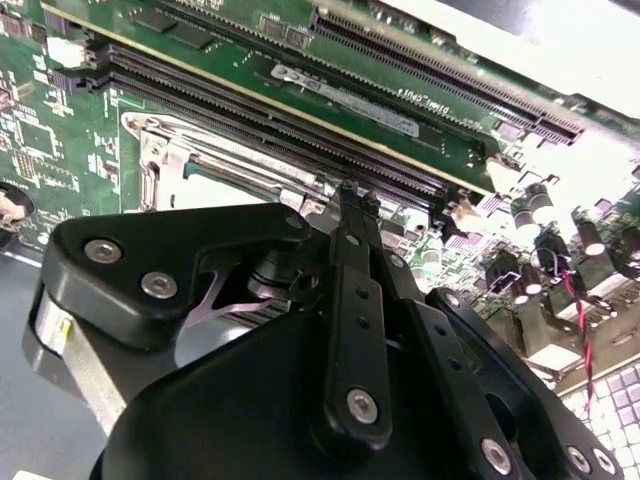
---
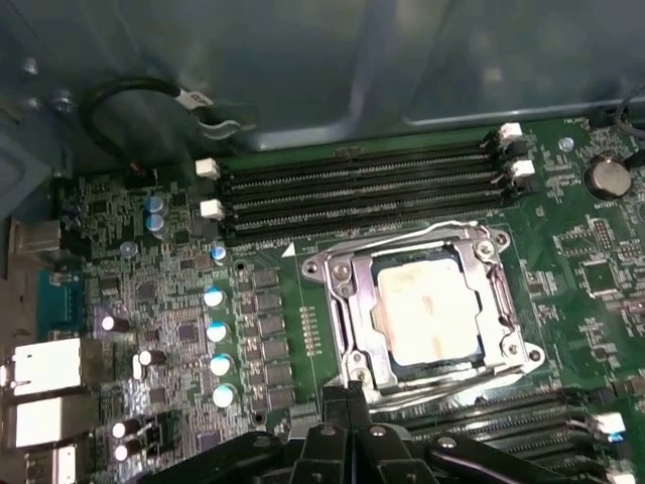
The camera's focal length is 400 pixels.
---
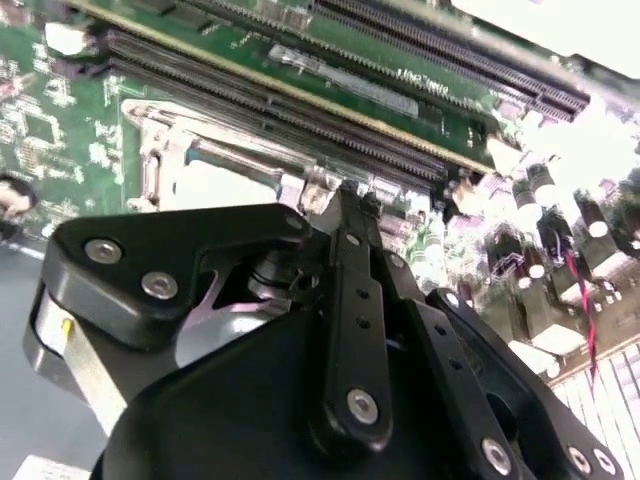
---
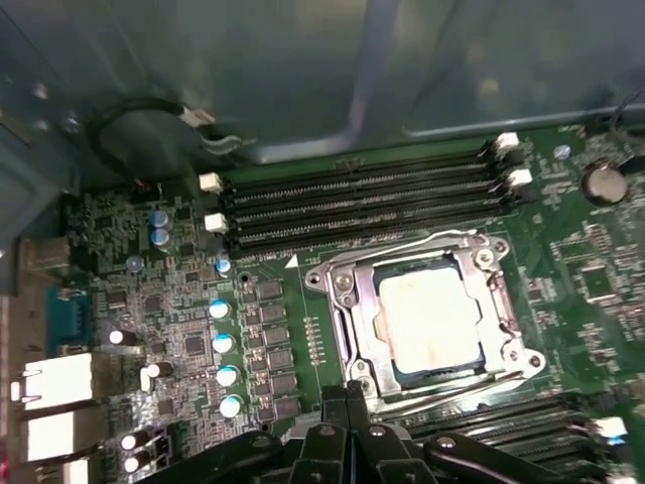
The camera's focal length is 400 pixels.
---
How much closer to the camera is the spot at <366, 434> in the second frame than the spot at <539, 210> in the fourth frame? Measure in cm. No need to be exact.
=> 10
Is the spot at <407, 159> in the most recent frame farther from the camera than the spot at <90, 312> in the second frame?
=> yes
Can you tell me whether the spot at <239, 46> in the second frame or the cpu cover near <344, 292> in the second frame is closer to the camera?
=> spot at <239, 46> in the second frame
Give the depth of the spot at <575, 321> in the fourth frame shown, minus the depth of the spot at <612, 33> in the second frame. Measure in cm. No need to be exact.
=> 3
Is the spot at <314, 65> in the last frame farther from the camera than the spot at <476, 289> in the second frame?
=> no
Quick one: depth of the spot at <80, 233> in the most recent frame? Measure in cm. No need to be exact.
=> 19
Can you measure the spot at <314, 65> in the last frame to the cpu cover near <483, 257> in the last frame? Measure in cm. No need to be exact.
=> 12
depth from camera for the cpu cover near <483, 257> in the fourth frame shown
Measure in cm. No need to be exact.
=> 19
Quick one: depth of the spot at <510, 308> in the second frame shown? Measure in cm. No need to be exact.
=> 18
